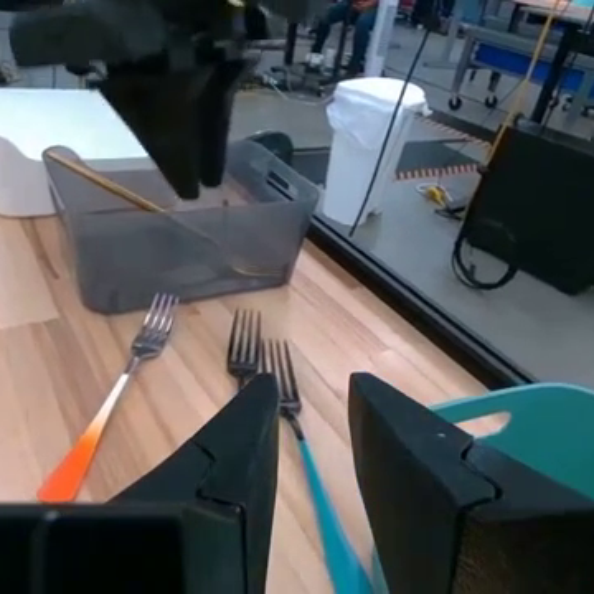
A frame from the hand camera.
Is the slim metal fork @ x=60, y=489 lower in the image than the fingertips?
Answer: yes
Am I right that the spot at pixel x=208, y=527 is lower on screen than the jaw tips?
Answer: yes
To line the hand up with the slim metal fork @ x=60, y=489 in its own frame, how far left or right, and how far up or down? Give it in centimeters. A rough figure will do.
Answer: 12 left and 13 down
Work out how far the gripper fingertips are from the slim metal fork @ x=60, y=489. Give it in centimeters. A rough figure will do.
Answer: 21
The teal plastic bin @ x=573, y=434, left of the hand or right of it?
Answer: right
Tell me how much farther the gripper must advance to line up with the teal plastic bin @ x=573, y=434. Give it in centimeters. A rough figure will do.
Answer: 14
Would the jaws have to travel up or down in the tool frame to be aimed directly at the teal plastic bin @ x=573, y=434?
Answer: down
